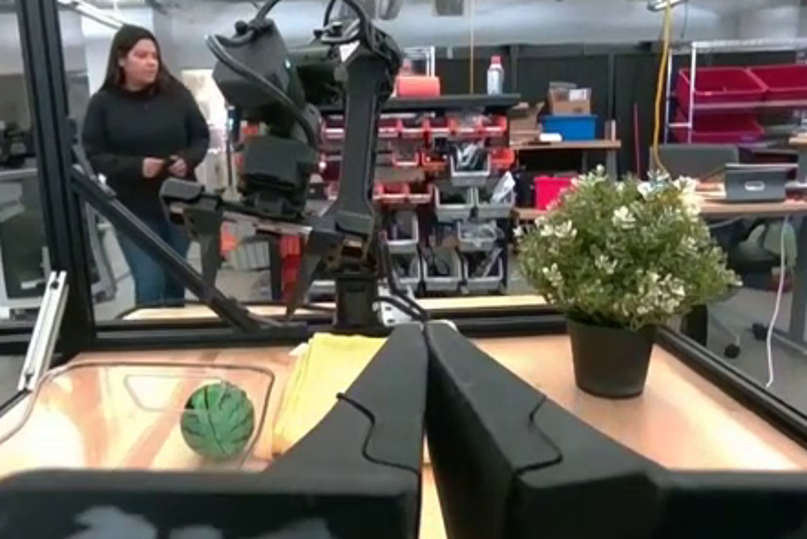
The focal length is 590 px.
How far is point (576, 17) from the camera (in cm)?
445.8
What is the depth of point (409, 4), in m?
4.52
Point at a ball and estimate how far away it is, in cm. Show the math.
Pixel: (220, 408)
Edges: (218, 382), (218, 459)
Span in pixels = 459 − 382 = 77 px
Real span ≈ 6.2 cm
Depth = focal length × real span / span in pixels = 590 × 6.2 / 77 = 47.5 cm
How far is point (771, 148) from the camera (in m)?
3.21
